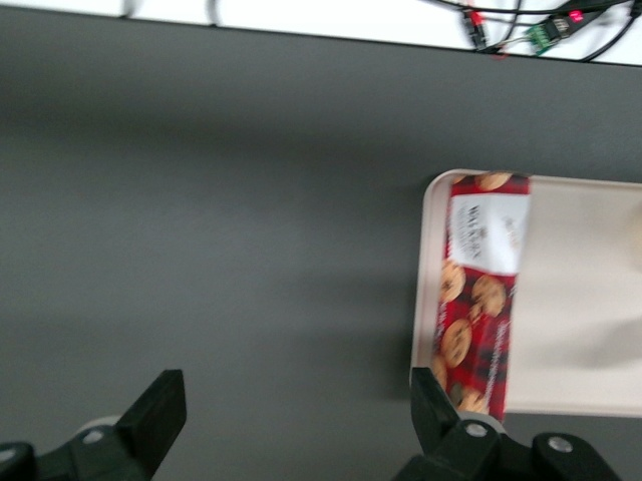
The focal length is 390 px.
distance from the spot at pixel (222, 465) to the cream tray at (583, 300), in metres? Use a full sentence. The spot at pixel (222, 465) and the cream tray at (583, 300) are 0.455 m apart.
red cookie box visible? Return a boolean. True
Estimate the distance from the camera to the spot at pixel (77, 316). (in metres) Use a full sentence. The camera sees the spot at pixel (77, 316) at a depth of 0.423 m.
